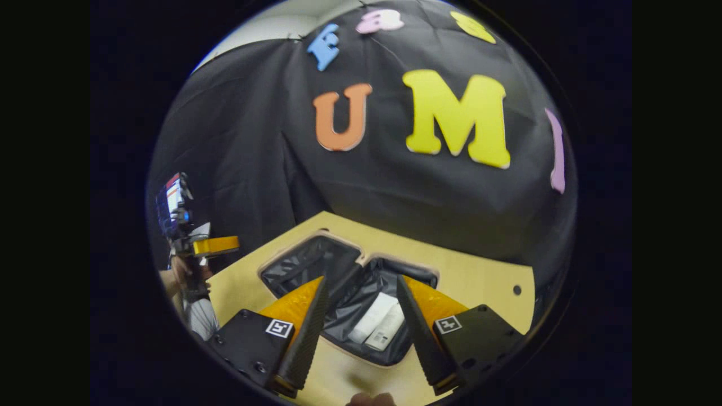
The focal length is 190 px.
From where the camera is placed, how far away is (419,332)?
7.9 cm

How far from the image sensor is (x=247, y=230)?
2.909ft

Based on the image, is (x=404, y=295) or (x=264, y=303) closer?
(x=404, y=295)

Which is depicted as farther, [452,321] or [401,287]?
[401,287]

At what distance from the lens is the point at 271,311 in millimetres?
87

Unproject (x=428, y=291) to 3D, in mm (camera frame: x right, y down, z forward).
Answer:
(48, 56, 112)

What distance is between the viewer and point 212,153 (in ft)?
2.15

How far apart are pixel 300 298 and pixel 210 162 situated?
3.296 feet

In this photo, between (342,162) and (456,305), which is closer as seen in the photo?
(456,305)

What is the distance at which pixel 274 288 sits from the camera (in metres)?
0.44

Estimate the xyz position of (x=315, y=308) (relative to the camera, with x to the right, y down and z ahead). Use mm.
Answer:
(-26, 60, 98)

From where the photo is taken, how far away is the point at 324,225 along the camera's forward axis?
778mm

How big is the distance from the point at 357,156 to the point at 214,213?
2.880ft

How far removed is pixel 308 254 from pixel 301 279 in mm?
121

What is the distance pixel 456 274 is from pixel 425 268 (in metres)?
0.14

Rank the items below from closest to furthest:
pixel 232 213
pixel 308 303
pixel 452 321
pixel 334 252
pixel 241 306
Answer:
pixel 452 321
pixel 308 303
pixel 241 306
pixel 334 252
pixel 232 213

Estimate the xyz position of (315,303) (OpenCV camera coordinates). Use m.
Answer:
(-0.027, 0.059, 0.101)

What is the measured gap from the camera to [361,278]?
1.529 ft

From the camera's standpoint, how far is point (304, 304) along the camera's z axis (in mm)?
99

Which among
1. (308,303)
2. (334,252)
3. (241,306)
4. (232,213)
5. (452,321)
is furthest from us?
(232,213)

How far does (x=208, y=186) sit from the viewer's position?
0.74 metres

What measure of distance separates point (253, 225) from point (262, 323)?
0.96 m

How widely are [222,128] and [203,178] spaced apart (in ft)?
1.06
